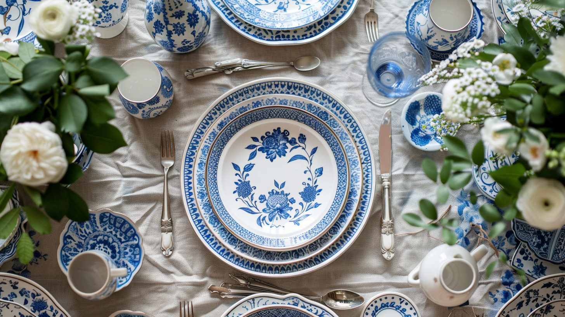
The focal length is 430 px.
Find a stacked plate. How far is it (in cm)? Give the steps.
Pixel: (277, 176)
Edge pixels: (274, 275), (281, 78)
Span in pixels = sqrt((281 - 274)^2 + (275 - 78)^2) = 197 px
True span ≈ 27.8 cm
Depth = focal length * true span / span in pixels = 430 * 27.8 / 197 = 60.7 cm
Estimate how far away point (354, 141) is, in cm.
59.8
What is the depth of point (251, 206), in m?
0.62
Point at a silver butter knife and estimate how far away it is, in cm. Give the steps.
Pixel: (386, 186)
Edge pixels: (386, 110), (387, 260)
Span in pixels = sqrt((387 - 386)^2 + (260 - 110)^2) = 150 px
True span ≈ 21.4 cm
Depth = focal length * true span / span in pixels = 430 * 21.4 / 150 = 61.3 cm
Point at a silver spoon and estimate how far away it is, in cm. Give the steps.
Pixel: (251, 65)
Edge pixels: (184, 73), (318, 60)
Span in pixels = sqrt((318 - 184)^2 + (73 - 60)^2) = 135 px
True span ≈ 20.1 cm
Depth = focal length * true span / span in pixels = 430 * 20.1 / 135 = 64.0 cm
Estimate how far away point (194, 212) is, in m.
0.59
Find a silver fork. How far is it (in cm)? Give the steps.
Pixel: (165, 192)
Edge pixels: (167, 130), (167, 256)
Span in pixels = 256 - 130 = 126 px
True span ≈ 17.9 cm
Depth = focal length * true span / span in pixels = 430 * 17.9 / 126 = 61.1 cm
